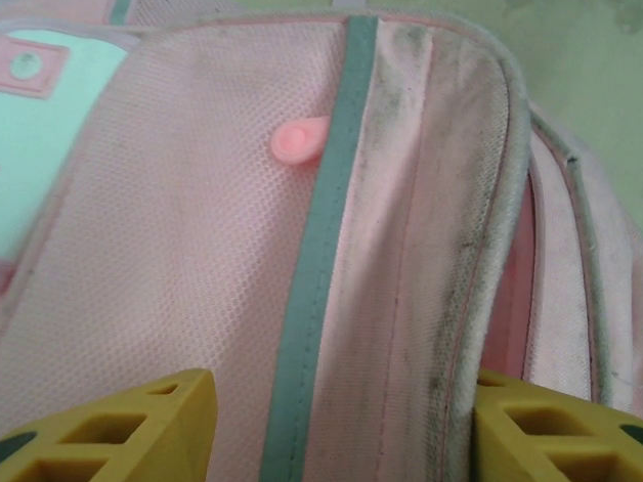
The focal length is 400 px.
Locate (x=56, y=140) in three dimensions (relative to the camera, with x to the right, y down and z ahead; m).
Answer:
(-0.097, -0.037, 0.143)

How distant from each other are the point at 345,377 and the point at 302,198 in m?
0.050

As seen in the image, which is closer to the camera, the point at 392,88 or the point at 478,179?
the point at 478,179

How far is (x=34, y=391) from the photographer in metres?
0.110

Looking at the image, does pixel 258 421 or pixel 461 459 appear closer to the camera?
pixel 461 459

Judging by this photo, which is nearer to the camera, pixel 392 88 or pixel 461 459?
pixel 461 459

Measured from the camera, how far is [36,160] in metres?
0.142

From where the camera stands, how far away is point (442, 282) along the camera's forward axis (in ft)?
0.286

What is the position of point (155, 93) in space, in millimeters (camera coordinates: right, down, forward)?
(-59, -52, 140)

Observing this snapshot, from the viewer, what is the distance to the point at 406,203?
0.108 meters

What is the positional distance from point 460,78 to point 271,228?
66 mm

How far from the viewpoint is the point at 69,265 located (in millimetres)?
122

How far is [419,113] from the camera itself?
113 millimetres

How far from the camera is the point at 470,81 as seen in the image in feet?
0.340

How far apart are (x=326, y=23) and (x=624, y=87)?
0.864 ft

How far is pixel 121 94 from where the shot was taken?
0.142 m

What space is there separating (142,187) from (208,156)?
2.4 cm

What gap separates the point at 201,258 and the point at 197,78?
2.61 inches

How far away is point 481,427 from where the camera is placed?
2.66 inches

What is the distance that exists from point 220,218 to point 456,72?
79mm

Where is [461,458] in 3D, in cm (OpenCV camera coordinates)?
(2.5, 3.9, 7.2)
